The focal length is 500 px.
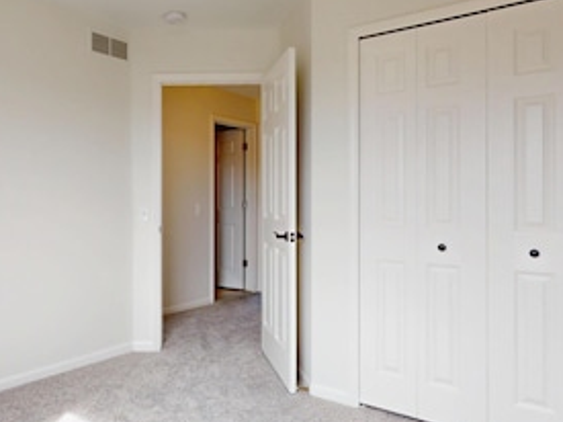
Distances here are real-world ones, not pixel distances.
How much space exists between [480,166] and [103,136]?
228cm

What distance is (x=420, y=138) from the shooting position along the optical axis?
276cm

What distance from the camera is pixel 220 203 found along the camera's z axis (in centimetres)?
616

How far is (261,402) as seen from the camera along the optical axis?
286 centimetres

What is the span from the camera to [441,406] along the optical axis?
276 centimetres

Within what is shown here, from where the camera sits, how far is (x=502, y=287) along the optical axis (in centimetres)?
262

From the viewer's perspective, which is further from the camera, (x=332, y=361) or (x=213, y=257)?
(x=213, y=257)

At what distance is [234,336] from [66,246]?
64.6 inches

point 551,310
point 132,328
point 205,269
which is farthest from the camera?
point 205,269

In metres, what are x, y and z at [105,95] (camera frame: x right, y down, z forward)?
(-1.28, -0.83, 3.36)

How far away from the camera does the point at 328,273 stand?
3.02 meters

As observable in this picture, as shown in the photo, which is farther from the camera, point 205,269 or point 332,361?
point 205,269

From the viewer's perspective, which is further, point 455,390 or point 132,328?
point 132,328

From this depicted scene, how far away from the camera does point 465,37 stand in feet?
8.70

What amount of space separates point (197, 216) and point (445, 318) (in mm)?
3027

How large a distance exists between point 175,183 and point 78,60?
6.30 feet

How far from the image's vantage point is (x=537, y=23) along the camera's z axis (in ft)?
8.25

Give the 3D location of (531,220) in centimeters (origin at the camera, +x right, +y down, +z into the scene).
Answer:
(103, 4, 256)

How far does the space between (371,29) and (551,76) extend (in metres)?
0.85

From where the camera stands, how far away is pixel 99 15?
320cm

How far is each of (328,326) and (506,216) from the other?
42.1 inches

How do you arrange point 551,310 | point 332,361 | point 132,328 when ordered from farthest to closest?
point 132,328 → point 332,361 → point 551,310

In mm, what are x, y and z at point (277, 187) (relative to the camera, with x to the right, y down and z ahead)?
(-74, -156, 3344)
